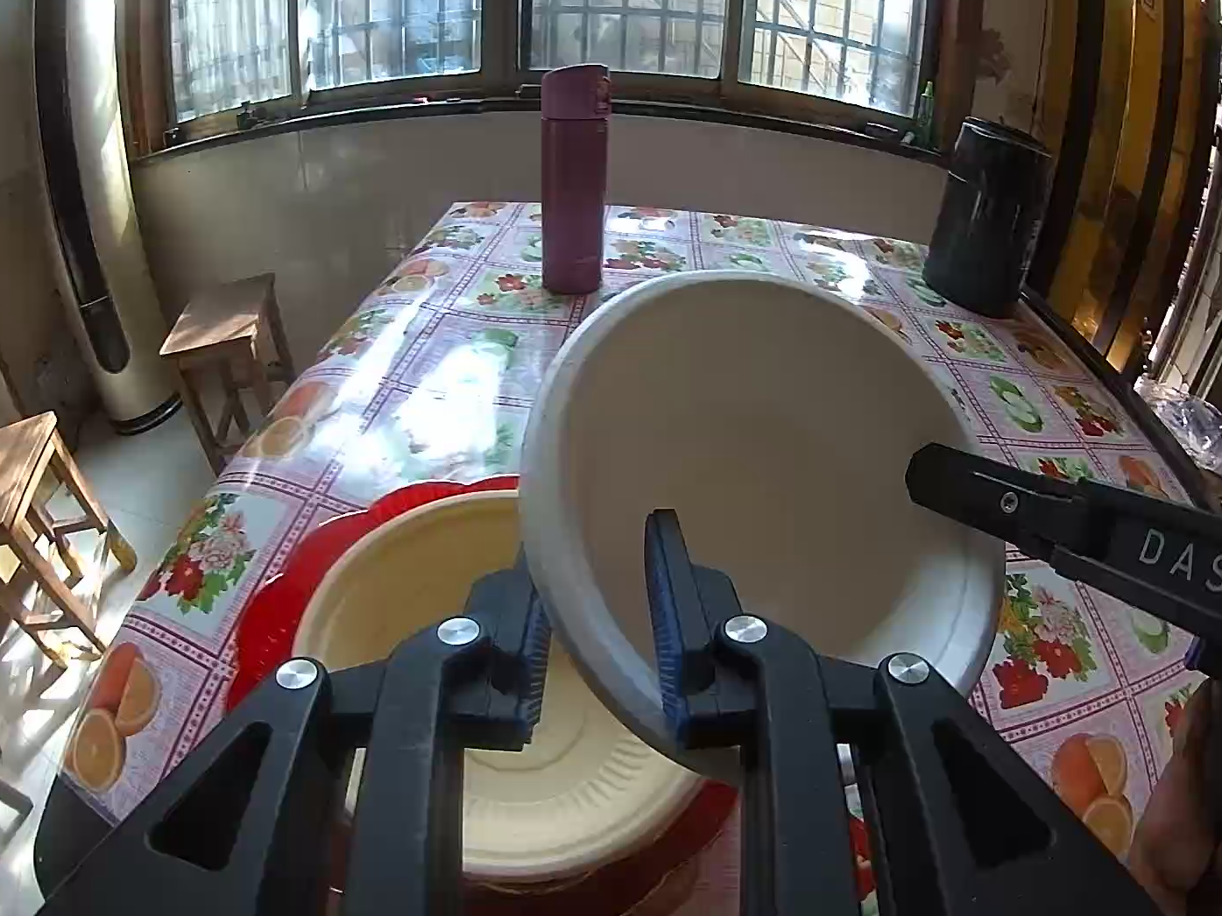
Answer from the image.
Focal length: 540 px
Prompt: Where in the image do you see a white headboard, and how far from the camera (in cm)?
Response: This image doesn't seem to have a white headboard in it.

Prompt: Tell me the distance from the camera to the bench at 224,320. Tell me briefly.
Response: It's 105.8 centimetres away.

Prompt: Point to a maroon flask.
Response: 574,181

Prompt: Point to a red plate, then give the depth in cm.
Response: 276,602, 19.5 centimetres

